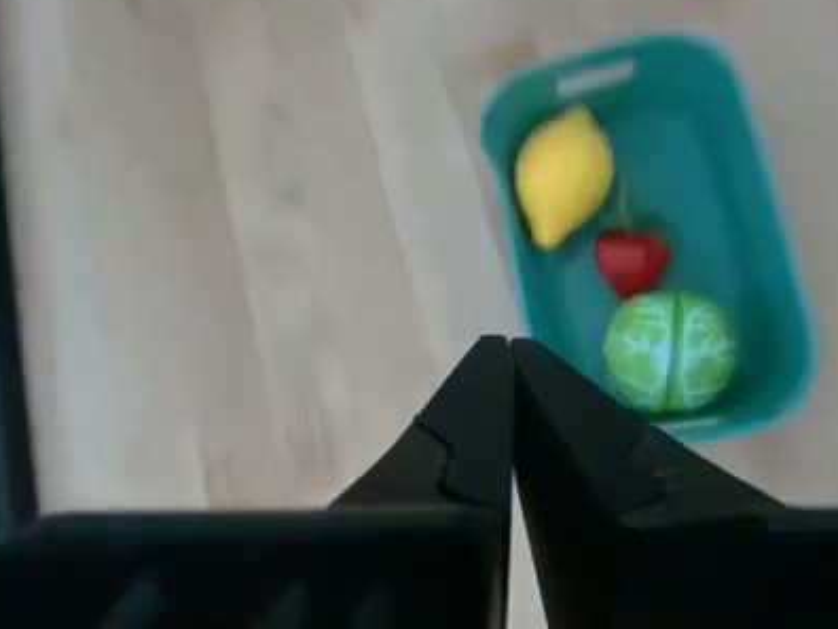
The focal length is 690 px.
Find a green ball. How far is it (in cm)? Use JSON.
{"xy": [669, 346], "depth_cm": 25.5}
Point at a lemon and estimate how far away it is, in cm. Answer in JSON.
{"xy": [561, 170], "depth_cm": 28.7}
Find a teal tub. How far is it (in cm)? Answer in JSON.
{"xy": [654, 85], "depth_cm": 29.6}
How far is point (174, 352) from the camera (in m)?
0.37
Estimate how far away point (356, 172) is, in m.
0.36
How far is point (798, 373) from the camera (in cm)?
22.9
